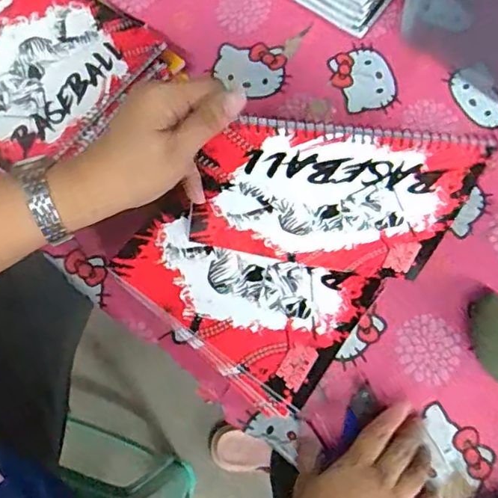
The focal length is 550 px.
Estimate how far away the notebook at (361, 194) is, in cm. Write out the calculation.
Edges: (200, 161), (477, 185)
True span: about 21.3 cm
Span in pixels = sqrt((477 - 200)^2 + (185 - 161)^2) = 278 px
Distance = focal length * true span / span in pixels = 550 * 21.3 / 278 = 42.1 cm
